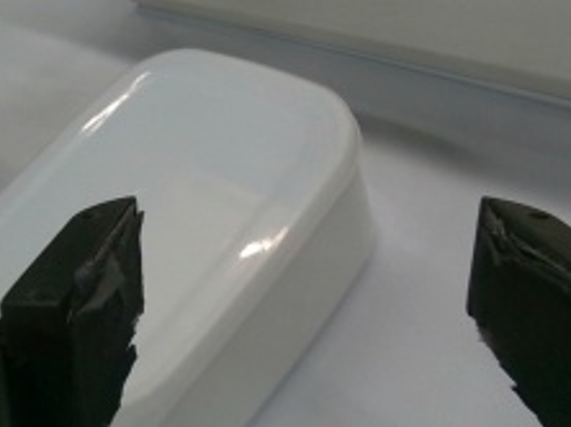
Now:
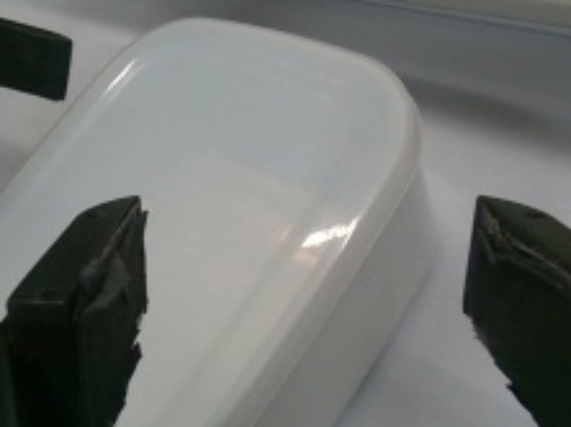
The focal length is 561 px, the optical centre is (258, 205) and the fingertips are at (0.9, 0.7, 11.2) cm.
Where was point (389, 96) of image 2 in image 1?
[338, 119]
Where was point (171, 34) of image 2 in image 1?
[164, 62]
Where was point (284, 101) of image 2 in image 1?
[253, 120]
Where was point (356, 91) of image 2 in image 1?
[311, 114]
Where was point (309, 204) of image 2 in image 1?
[262, 202]
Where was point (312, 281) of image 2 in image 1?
[254, 264]
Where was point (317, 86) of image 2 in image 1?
[281, 108]
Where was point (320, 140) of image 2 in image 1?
[277, 151]
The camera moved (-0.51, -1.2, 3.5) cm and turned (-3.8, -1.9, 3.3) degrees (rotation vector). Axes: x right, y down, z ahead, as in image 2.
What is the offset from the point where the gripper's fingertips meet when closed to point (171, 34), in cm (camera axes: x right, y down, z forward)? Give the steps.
In image 1: (164, 62)
Lens distortion: small
With the camera's turn undone = (164, 62) rotated by (3.8, 1.9, -3.3) degrees = (172, 28)
Shift in y = 28 - 34 = -6 px, too small to triangulate
Depth by eye ≈ 18.1 cm
Right of the camera = (x - centre x) · depth / focal length = (171 - 258) · 18.1 / 561 = -2.8 cm
Down from the camera = (y - centre y) · depth / focal length = (34 - 205) · 18.1 / 561 = -5.5 cm
From the fingertips = (right, down, depth) - fingertips = (-2.8, -5.5, 18.1) - (0.9, 0.7, 11.2) = (-3.7, -6.2, 6.9) cm
Would closing now pinch that exact spot? no
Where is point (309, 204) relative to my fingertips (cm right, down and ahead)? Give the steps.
In image 1: (262, 202)
Lens distortion: small
With the camera's turn undone = (262, 202) rotated by (3.8, 1.9, -3.3) degrees = (279, 164)
Shift in y = 164 - 204 = -40 px
Pixels from centre = 164 - 205 = -41 px
Depth = (focal length · move down - pixels from centre · move ahead) / shift = (561 · (-1.2) - (-41) · 3.5) / (-40) = (-673.2 - (-143.5)) / (-40) = -529.7 / (-40) = 13.2 cm
Right of the camera = (x - centre x) · depth / focal length = (309 - 258) · 13.2 / 561 = 1.2 cm
Down from the camera = (y - centre y) · depth / focal length = (204 - 205) · 13.2 / 561 = 0.0 cm
From the fingertips = (right, down, depth) - fingertips = (1.2, 0.0, 13.2) - (0.9, 0.7, 11.2) = (0.3, -0.7, 2.0) cm
Would closing now pinch that exact spot? no
